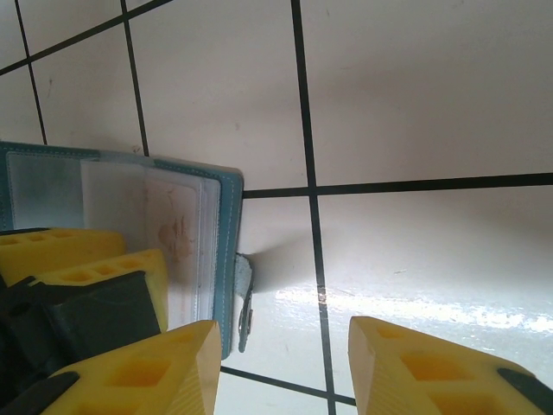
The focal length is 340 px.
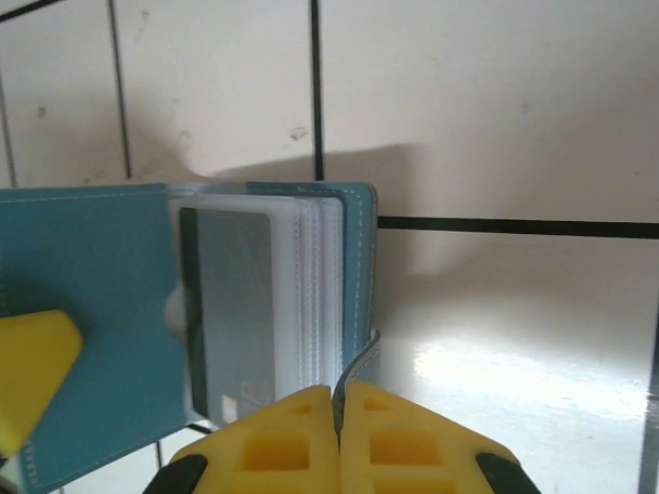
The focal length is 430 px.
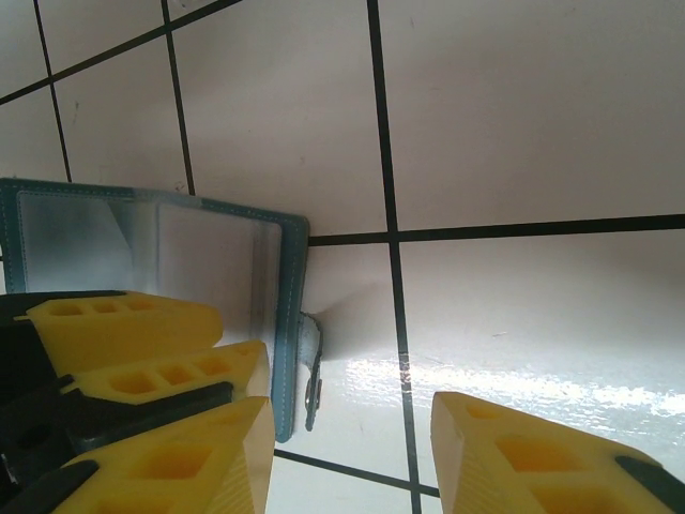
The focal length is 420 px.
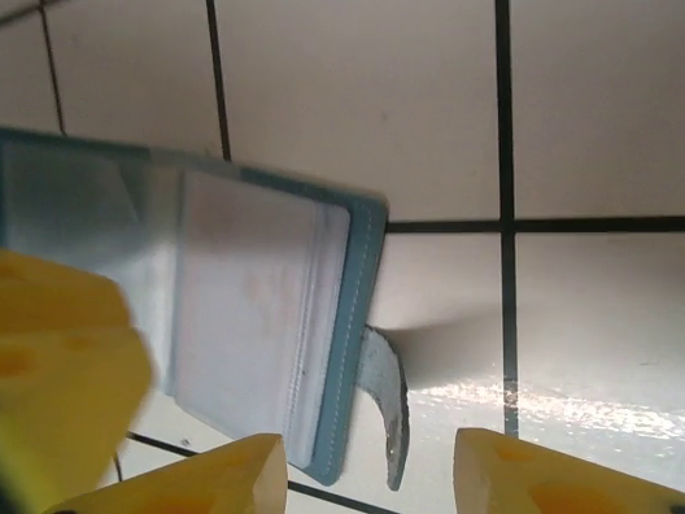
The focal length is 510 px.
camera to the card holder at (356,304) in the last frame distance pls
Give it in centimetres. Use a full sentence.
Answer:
The card holder at (356,304) in the last frame lies at roughly 16.2 cm from the camera.
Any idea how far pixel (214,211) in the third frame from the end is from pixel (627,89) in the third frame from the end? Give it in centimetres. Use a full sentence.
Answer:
The estimated distance from pixel (627,89) in the third frame from the end to pixel (214,211) in the third frame from the end is 12.2 cm.
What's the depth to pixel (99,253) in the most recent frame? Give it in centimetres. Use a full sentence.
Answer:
The camera sees pixel (99,253) in the most recent frame at a depth of 23.6 cm.
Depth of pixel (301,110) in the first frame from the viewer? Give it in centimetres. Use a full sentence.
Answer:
Pixel (301,110) in the first frame has a depth from the camera of 14.5 cm.
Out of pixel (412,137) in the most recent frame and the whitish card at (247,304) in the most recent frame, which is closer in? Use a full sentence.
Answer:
Between pixel (412,137) in the most recent frame and the whitish card at (247,304) in the most recent frame, the one that comes first in depth is pixel (412,137) in the most recent frame.
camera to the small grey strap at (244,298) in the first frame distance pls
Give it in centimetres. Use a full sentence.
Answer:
Seen from the camera, the small grey strap at (244,298) in the first frame lies at a depth of 17.6 cm.
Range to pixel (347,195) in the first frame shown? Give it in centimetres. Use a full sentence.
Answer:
The distance from the camera to pixel (347,195) in the first frame shown comes out to 14.3 cm.
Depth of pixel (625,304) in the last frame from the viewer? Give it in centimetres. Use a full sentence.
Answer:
Pixel (625,304) in the last frame lies at roughly 12.5 cm from the camera.
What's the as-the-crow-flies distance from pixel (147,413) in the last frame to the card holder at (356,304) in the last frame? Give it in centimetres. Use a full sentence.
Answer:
The actual distance between pixel (147,413) in the last frame and the card holder at (356,304) in the last frame is close to 13.7 cm.
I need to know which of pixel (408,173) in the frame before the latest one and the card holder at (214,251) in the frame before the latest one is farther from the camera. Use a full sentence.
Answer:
Of the pair pixel (408,173) in the frame before the latest one and the card holder at (214,251) in the frame before the latest one, the one farther out is the card holder at (214,251) in the frame before the latest one.
